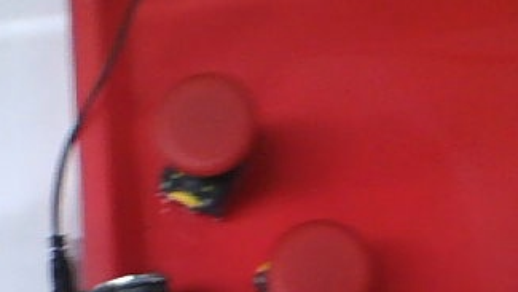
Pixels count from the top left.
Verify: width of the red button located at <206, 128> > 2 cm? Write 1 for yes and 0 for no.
1

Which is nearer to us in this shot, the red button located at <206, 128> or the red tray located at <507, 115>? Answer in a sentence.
From the camera's viewpoint, the closer of the red button located at <206, 128> and the red tray located at <507, 115> is the red button.

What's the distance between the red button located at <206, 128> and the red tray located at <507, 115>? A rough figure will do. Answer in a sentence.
The vector from the red button located at <206, 128> to the red tray located at <507, 115> has a length of 16 cm.

